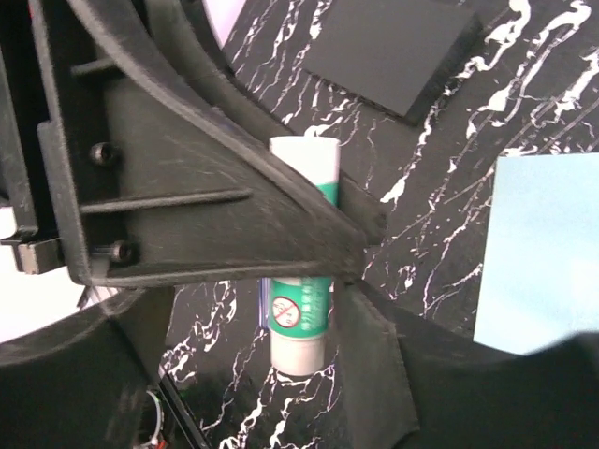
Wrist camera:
> Work out how far the gripper fingertips are from the white cap seen at (297, 353). (in cm) Reply in plain English.
Distance from the claw tips to the white cap seen at (297, 353) is estimated at 3.4 centimeters.
> Must the jaws be moved left so they line up with the glue stick seen at (308, 153)?
No.
> Along the gripper's pointing direction, how far is the fingertip plane from the glue stick seen at (308, 153), in cm? Reply in plain English.
The axial distance from the jaws to the glue stick seen at (308, 153) is 0.5 centimeters.
